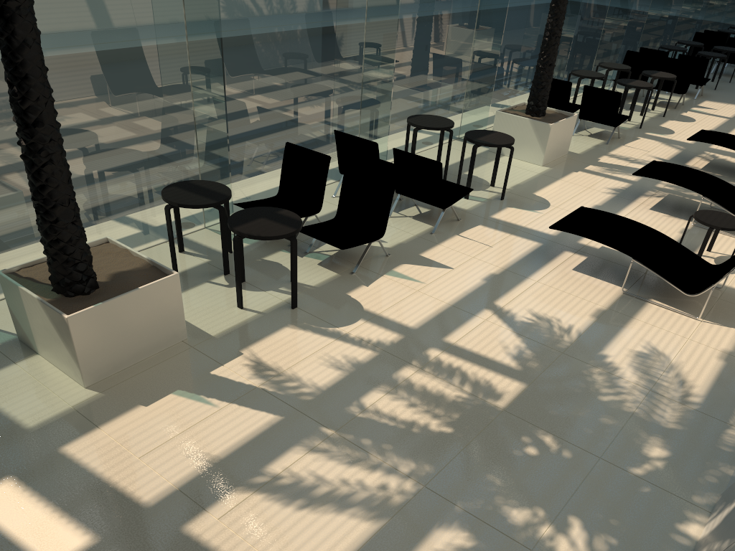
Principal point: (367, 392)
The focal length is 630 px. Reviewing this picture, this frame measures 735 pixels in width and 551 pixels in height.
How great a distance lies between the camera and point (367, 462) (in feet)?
14.7

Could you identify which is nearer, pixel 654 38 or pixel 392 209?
pixel 392 209

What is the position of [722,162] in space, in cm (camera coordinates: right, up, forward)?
(624, 403, 1100)

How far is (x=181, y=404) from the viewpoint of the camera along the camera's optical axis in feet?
15.9

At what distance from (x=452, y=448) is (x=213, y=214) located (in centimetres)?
427

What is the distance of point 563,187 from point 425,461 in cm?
654

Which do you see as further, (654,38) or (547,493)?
(654,38)

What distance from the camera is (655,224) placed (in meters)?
8.47

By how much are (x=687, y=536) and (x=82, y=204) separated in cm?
593

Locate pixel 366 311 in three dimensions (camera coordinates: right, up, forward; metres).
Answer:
(-0.01, 0.79, 6.14)

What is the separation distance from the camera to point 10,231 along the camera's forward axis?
564cm

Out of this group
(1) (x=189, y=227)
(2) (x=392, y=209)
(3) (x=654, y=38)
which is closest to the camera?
(1) (x=189, y=227)

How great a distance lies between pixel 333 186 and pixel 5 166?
441 cm

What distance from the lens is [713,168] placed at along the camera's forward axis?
10693 mm

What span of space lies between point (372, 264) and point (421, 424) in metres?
2.71

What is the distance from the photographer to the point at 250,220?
19.0 ft

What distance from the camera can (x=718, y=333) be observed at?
6253 millimetres

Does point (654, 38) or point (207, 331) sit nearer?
point (207, 331)

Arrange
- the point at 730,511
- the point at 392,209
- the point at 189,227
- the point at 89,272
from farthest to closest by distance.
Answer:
the point at 392,209, the point at 189,227, the point at 89,272, the point at 730,511

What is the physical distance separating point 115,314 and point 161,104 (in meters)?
2.71

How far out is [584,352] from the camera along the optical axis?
19.1ft

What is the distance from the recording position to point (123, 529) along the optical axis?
3860 mm

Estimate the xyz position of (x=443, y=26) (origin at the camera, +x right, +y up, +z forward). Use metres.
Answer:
(1.14, 5.45, 9.35)
